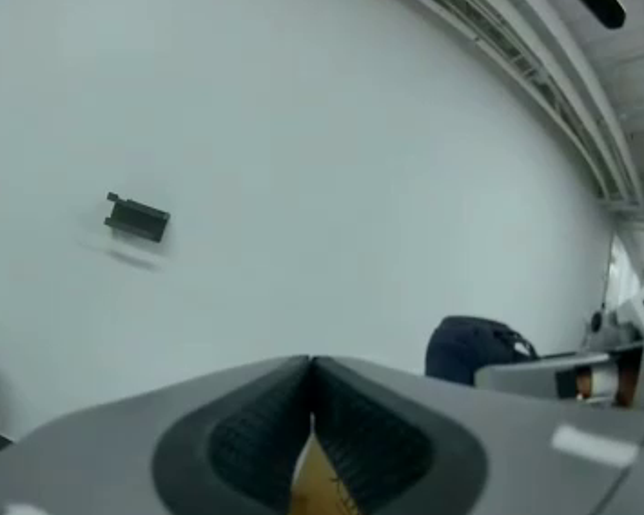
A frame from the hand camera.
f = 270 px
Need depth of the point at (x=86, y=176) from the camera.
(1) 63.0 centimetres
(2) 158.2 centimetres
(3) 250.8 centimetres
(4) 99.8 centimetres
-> 1
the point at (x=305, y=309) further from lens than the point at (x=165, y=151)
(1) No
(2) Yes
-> 2
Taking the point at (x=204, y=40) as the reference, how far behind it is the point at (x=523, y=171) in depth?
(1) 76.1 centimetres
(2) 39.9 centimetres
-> 1
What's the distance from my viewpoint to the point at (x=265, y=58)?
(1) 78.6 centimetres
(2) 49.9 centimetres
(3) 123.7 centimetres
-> 1
